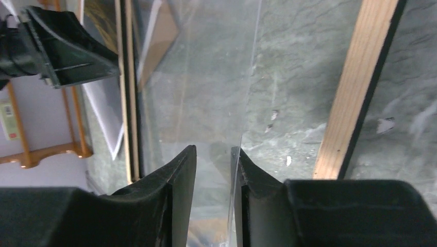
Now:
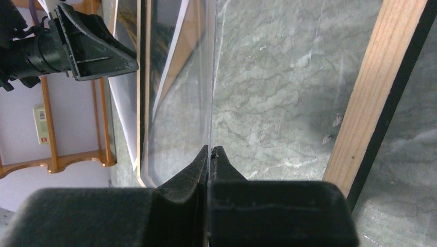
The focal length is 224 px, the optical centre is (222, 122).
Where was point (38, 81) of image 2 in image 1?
[6, 82]
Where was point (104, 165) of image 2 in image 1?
[80, 157]
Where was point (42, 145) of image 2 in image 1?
[11, 141]
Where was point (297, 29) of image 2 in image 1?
[245, 46]
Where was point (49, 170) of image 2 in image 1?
[23, 165]
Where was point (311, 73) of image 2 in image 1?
[256, 81]
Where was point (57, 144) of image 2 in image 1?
[28, 139]
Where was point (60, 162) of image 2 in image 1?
[33, 157]
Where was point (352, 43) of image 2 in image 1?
[281, 61]
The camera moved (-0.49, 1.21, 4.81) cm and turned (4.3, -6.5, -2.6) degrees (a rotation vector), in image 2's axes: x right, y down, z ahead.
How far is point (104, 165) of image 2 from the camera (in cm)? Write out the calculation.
Same point in image 1: (80, 157)
Lens distortion: small
Corrected for the turn = (80, 157) rotated by (-4.3, 6.5, 2.6) degrees = (110, 166)
Disparity in x = 110 − 104 = 6 px, too small to triangulate
Estimated depth ≈ 69.7 cm
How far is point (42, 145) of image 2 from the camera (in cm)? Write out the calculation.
Same point in image 1: (11, 141)
Lens distortion: small
Corrected for the turn = (11, 141) rotated by (-4.3, 6.5, 2.6) degrees = (52, 147)
Disparity in x = 52 − 42 = 10 px
Pixels from centre = 52 − 222 = -170 px
Depth = (focal length × move right − pixels from centre × move ahead) / disparity = (224 × (-0.49) − (-170) × 4.81) / 10 = (-109.76 − (-817.7)) / 10 = 707.94 / 10 = 70.8 cm
